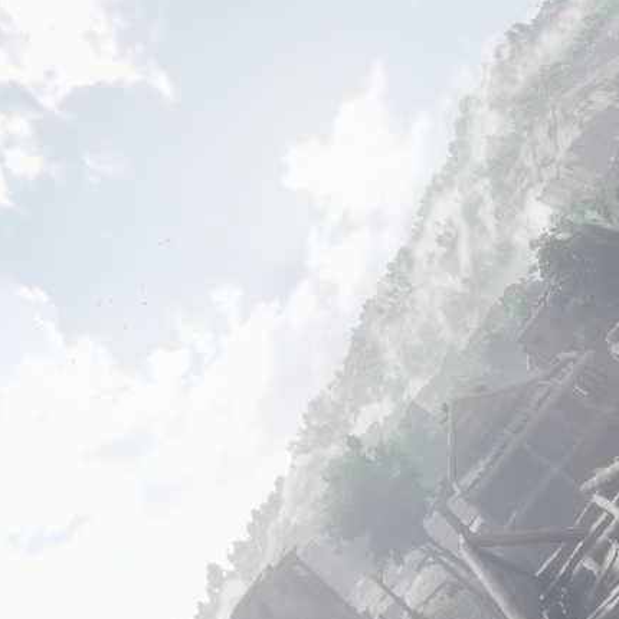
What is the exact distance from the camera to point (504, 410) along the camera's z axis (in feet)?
108

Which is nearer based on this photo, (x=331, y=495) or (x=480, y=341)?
(x=331, y=495)

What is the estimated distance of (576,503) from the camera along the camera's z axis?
30.1 m

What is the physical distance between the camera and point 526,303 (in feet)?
272

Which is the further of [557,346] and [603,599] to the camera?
[557,346]

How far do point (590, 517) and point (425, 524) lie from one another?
6729cm

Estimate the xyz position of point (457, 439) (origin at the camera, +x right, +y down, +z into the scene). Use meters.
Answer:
(9.46, 8.44, 33.02)

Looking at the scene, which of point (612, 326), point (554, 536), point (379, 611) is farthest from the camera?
point (379, 611)

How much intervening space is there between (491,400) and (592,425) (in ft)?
18.4

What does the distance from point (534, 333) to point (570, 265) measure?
22.7ft

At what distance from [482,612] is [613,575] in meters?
19.4

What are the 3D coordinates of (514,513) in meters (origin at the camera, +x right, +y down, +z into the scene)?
(11.26, 11.31, 28.90)

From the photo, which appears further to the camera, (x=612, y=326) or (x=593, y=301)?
(x=612, y=326)

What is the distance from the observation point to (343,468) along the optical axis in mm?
42673

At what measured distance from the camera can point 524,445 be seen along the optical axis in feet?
97.3

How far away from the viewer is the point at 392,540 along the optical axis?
132 ft

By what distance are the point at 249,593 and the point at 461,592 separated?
17272mm

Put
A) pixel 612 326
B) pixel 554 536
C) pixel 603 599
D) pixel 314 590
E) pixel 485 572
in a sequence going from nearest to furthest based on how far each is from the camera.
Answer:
pixel 603 599 → pixel 485 572 → pixel 554 536 → pixel 314 590 → pixel 612 326

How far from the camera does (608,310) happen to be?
35052 mm

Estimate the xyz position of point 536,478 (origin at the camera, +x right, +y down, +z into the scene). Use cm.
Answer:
(1337, 1002, 3094)

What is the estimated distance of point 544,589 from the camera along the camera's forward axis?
70.4 ft

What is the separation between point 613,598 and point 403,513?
2887 centimetres

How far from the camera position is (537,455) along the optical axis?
2930cm
